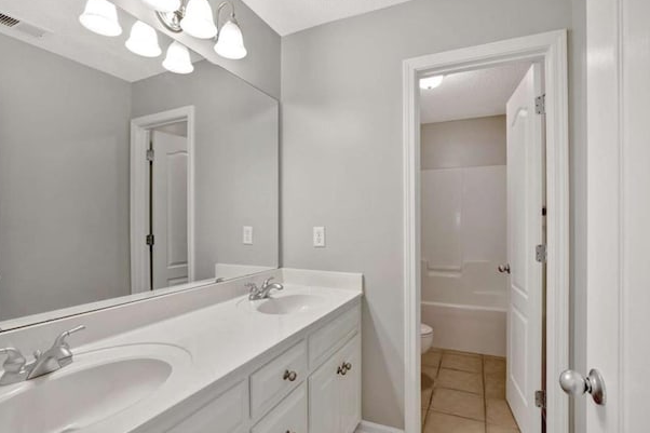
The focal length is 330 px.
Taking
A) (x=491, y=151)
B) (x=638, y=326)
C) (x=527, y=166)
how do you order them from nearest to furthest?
(x=638, y=326) → (x=527, y=166) → (x=491, y=151)

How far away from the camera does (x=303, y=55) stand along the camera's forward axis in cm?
209

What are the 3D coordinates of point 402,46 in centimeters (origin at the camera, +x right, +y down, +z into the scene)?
(43, -94, 182)

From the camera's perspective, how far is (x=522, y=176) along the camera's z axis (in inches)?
75.7

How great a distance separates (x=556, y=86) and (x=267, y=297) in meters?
1.72

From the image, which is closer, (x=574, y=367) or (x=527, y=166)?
(x=574, y=367)

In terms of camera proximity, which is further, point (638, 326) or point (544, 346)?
point (544, 346)

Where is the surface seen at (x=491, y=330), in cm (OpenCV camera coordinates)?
(159, 109, 318)

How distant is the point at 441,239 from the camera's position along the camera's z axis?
3.78m

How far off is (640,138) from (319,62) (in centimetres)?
184

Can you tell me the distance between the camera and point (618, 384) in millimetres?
527

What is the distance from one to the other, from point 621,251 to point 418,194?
1.28m

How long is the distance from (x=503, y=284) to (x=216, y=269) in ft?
9.98

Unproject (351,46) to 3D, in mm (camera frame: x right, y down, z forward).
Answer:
(155, -999, 1943)

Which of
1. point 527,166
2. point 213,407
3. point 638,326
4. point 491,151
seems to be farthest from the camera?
point 491,151

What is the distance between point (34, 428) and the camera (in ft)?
2.62

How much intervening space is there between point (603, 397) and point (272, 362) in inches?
34.0

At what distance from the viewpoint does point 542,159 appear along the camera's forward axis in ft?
5.47

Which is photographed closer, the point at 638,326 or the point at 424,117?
the point at 638,326

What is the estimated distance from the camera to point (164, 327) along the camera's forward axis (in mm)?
1276

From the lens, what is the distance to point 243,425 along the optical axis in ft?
3.19

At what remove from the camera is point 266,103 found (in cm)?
204

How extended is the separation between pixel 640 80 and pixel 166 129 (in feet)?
4.88
